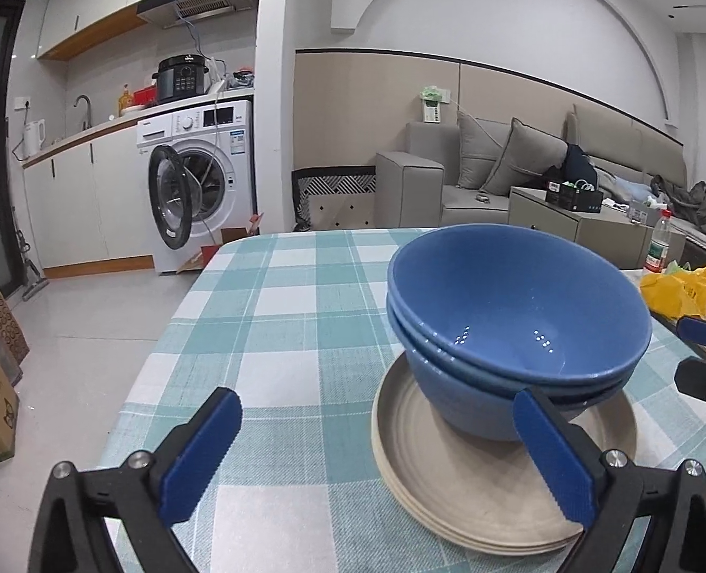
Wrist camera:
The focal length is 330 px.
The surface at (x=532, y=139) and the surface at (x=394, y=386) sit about 164.8 cm from each other.
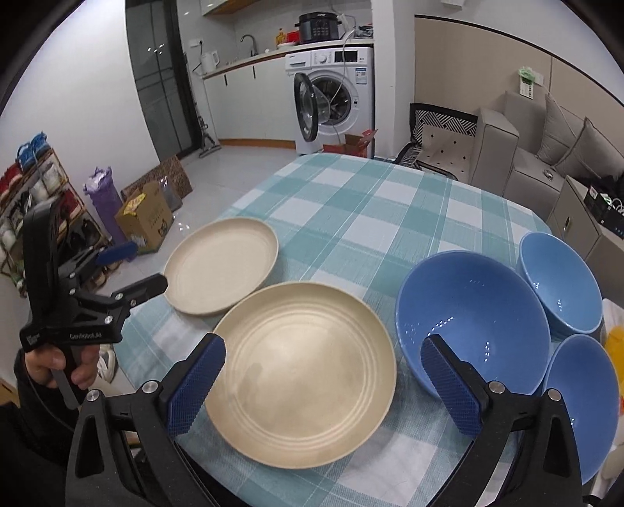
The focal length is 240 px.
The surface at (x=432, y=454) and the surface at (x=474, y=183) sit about 123.2 cm from each other.
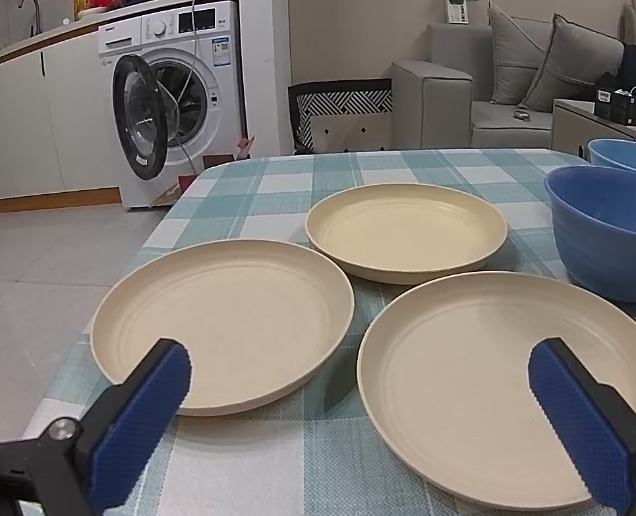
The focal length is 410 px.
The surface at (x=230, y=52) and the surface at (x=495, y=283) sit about 142.7 cm from each other.
